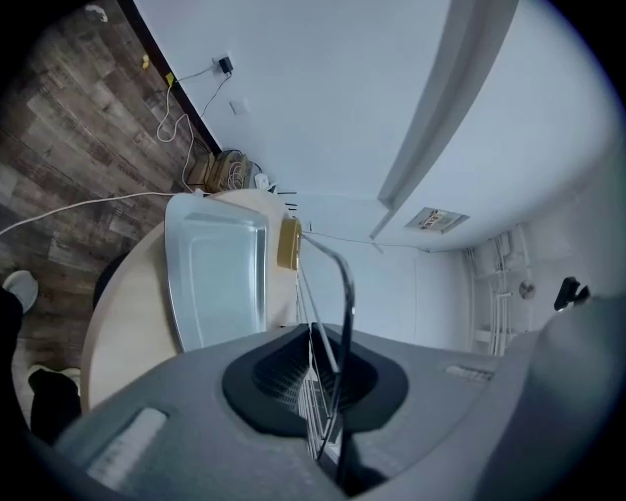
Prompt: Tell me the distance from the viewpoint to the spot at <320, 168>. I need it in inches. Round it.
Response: 42 inches

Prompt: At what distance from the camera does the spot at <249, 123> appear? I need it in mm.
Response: 711 millimeters

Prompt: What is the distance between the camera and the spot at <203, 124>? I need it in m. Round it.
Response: 0.66 meters

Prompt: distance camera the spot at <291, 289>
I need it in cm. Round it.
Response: 65 centimeters

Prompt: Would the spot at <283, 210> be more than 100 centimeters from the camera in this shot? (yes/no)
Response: no

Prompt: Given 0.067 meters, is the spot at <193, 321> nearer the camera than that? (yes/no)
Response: no

